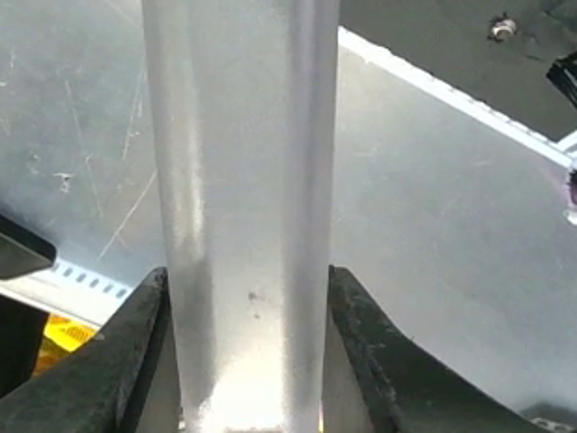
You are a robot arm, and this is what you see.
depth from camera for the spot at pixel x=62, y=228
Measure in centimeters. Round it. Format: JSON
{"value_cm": 55}
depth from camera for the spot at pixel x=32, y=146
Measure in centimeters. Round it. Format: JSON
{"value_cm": 46}
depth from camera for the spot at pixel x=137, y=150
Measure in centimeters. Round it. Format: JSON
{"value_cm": 44}
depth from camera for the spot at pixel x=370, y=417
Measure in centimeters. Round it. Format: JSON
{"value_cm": 8}
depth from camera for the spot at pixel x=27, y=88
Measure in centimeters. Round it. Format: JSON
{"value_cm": 41}
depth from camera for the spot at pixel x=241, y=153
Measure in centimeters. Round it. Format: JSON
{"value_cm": 10}
